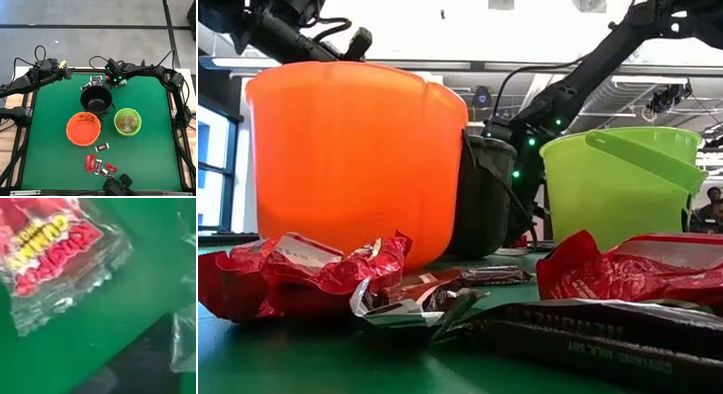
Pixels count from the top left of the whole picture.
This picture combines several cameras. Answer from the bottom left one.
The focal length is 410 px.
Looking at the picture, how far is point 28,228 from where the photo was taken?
0.359 feet

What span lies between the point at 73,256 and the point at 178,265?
28 mm

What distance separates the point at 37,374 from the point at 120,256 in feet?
0.139

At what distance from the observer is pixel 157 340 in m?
0.088

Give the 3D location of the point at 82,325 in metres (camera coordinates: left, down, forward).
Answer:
(0.003, 0.008, 0.119)

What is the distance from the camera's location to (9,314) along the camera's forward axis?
0.415 feet

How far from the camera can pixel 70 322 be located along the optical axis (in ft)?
0.396

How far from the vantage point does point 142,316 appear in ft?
0.371

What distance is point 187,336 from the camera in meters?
0.103

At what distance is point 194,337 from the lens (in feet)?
0.336

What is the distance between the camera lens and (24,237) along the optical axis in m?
0.110

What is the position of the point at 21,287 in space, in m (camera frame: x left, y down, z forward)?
(0.019, -0.003, 0.113)

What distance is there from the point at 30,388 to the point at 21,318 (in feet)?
0.069

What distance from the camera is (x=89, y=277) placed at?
109 millimetres

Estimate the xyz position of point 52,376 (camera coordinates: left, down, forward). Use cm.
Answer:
(1.2, 2.2, 12.3)
